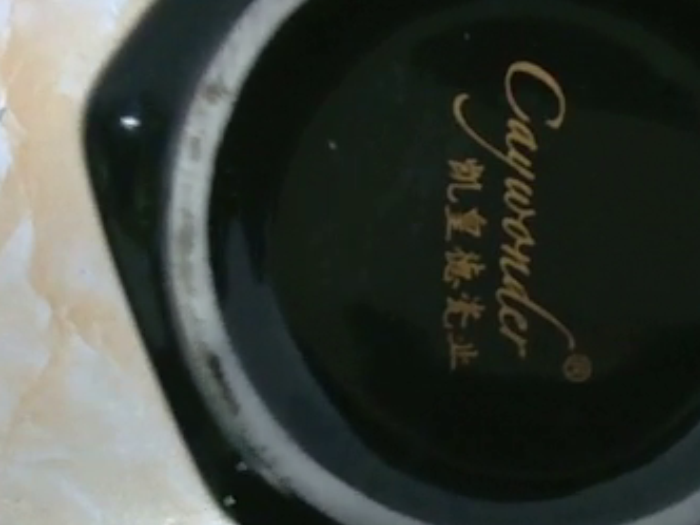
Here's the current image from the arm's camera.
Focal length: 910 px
How much distance separates the camera from pixel (167,450), in cm? Tell me briefly. The distance between the lens and pixel (167,450) is 19.6 centimeters.
How much distance separates the camera from pixel (376,363), in cm? Tell me briefly. The distance between the lens and pixel (376,363) is 8.5 centimeters.
How much distance separates the camera from pixel (258,431), in cm? Tell me briefly. The distance between the lens and pixel (258,431) is 7.8 centimeters.
How much distance separates the camera from pixel (599,418), in cm? Tell me briefly. The distance between the lens and pixel (599,418) is 8.1 centimeters.
